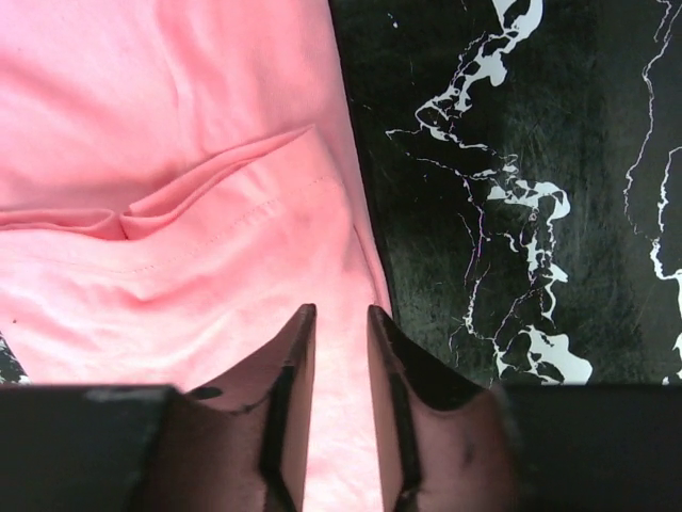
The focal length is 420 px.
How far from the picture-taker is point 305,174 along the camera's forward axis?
169 millimetres

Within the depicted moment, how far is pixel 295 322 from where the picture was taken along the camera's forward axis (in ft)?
0.415

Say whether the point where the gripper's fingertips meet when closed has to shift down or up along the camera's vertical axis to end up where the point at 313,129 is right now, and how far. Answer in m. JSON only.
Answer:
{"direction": "up", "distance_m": 0.071}

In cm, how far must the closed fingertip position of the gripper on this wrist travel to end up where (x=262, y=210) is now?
5.6

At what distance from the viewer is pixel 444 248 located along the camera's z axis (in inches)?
7.01

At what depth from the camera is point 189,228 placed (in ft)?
0.590

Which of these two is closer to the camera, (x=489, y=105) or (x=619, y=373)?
(x=489, y=105)

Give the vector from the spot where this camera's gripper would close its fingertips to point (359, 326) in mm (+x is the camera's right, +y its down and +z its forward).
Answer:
(8, 11, 42)

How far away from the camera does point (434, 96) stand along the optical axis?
6.15 inches

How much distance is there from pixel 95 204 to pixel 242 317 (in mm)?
85

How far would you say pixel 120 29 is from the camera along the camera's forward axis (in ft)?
0.536

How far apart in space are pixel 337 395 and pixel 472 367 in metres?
0.067

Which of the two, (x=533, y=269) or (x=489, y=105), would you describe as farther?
(x=533, y=269)

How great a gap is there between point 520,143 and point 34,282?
231 millimetres

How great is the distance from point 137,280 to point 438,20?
16.5 cm

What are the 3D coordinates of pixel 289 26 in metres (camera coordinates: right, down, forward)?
(-0.021, -0.087, 0.153)

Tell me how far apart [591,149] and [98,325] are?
23.3cm

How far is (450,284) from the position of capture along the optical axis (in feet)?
0.603

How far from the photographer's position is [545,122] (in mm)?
152

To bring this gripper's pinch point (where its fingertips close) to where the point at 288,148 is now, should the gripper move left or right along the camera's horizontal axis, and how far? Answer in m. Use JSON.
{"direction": "left", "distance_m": 0.021}

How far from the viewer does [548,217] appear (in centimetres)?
16.5

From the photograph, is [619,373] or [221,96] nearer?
[221,96]

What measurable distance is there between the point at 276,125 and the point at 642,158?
0.449 ft

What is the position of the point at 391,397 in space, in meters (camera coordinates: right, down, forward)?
(0.009, 0.027, 0.082)

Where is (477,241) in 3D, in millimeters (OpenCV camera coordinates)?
(55, -8, 174)
